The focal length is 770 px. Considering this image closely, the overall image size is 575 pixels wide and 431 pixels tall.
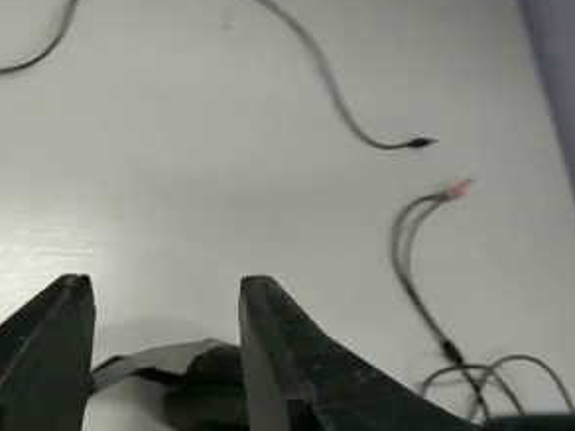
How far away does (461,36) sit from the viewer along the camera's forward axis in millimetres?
803

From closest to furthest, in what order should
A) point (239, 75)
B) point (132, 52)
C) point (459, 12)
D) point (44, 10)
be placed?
1. point (44, 10)
2. point (132, 52)
3. point (239, 75)
4. point (459, 12)

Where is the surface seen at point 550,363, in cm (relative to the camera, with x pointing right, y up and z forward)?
(23.4, -13.3, 72.7)

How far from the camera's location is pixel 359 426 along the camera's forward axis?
0.08 meters

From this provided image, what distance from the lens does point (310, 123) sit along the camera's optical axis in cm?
60.4

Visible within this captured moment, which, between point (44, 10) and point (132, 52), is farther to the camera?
point (132, 52)

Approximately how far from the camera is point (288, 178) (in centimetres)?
56.8

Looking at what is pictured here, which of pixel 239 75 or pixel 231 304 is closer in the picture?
pixel 231 304

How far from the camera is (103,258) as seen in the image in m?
0.44

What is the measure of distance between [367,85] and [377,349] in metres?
0.23

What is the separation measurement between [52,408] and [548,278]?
719 millimetres

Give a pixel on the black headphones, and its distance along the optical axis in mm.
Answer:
(191, 398), 405 mm

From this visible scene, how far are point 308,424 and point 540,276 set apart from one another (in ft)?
2.38

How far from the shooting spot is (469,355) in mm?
650

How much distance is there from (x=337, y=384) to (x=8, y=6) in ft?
1.39

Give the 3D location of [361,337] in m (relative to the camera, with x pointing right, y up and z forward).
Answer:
(0.052, -0.088, 0.569)

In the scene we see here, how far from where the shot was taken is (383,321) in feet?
1.94

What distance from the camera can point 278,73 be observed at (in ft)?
1.96
